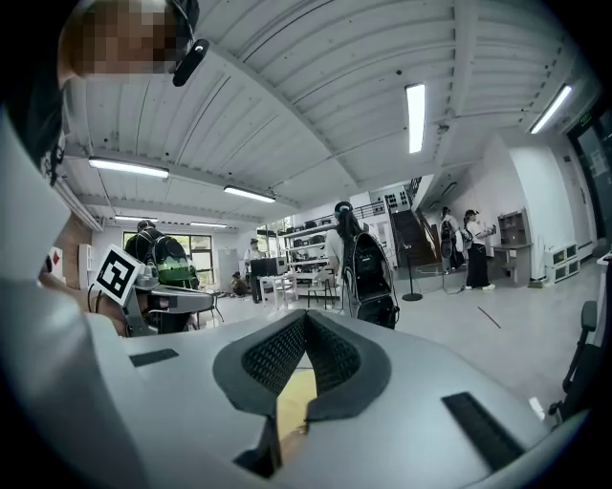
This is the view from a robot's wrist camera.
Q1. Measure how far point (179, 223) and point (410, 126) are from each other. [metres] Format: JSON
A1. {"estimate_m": 7.12}

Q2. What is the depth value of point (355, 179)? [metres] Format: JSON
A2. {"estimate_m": 3.35}

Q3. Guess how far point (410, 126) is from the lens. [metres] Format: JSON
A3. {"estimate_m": 1.22}

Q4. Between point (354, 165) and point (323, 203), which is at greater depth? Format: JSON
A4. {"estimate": "point (323, 203)"}

